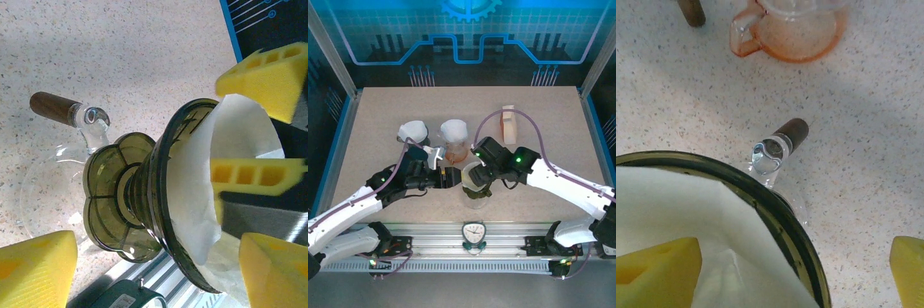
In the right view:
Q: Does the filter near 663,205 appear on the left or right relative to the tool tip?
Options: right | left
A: left
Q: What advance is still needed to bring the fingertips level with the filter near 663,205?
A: 1.3 centimetres
